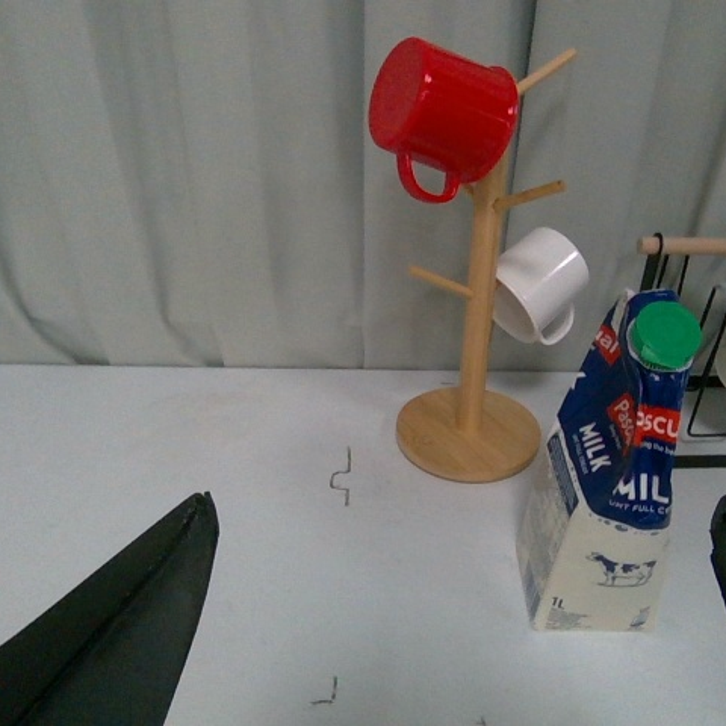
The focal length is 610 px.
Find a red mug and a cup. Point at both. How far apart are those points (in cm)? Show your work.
Red mug: pixel (443, 112), depth ≈ 34.3 cm
Cup: pixel (543, 273), depth ≈ 45.7 cm
Gap in the image plane ≈ 11.1 cm
Depth gap = 45.7 - 34.3 = 11.4 cm
Distance = √(gap in the image plane² + depth gap²) = √(11.1² + 11.4²) = 15.9 cm
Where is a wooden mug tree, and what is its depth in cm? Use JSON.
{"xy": [466, 431], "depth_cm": 51.7}
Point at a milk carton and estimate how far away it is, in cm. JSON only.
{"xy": [595, 536], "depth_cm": 31.0}
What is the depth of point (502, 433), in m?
0.522
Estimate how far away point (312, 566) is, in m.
0.411
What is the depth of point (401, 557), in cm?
41.9
